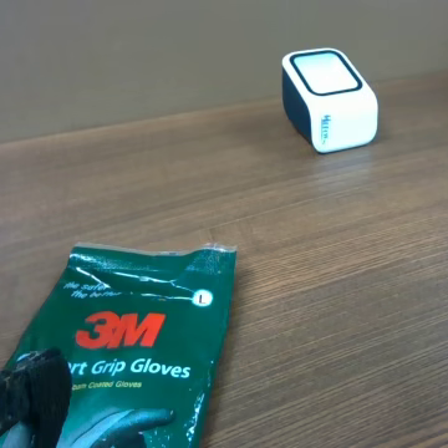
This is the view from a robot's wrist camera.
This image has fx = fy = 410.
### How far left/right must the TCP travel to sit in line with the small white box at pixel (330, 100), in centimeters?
5.6 cm to the right

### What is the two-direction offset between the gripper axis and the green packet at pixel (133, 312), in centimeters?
10.2 cm to the left / 10.6 cm down

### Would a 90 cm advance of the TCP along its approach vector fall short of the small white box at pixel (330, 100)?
no

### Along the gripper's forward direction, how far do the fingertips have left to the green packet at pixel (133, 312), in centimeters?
approximately 15.3 cm

